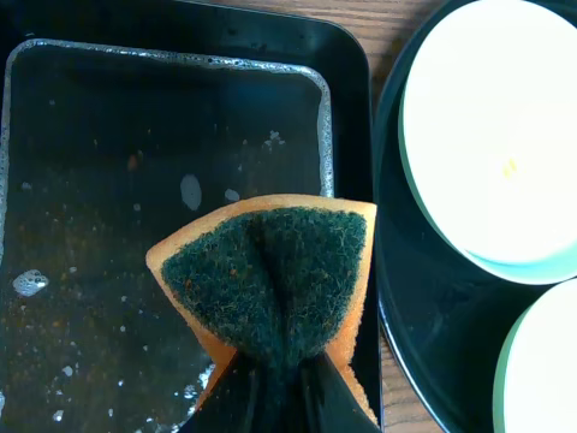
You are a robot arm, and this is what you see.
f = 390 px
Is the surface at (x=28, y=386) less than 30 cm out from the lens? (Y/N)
Y
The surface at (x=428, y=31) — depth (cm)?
24.2 cm
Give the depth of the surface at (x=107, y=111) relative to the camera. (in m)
0.199 m
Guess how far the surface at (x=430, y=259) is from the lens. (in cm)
24.3 cm
